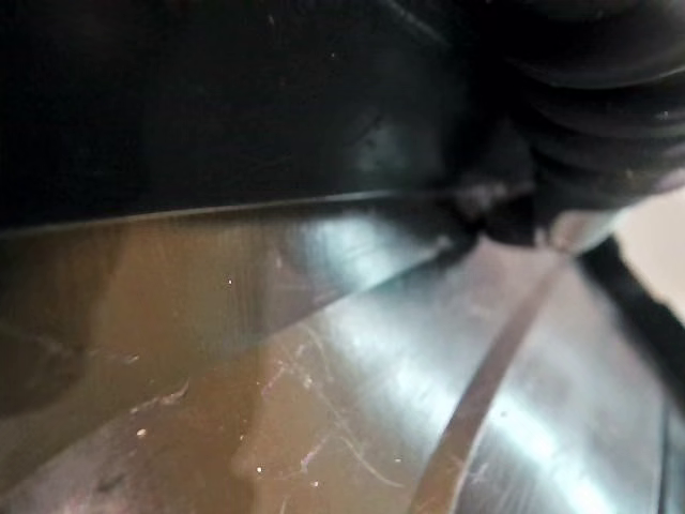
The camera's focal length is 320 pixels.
Q1. Taking 2.7 cm as the threshold, is the spot at pixel column 234, row 486 beyond it from the camera?
A1. yes

Q2. depth of the spot at pixel column 332, row 386
In cm, please.
A2. Depth: 6.9 cm.

Q3. Give me the range from the camera to the spot at pixel column 211, row 213. In cm, please.
A3. Maybe 6.3 cm.

Q4. Guess how far the spot at pixel column 379, row 464 is from the lens. In cm, please.
A4. Close to 6.7 cm.

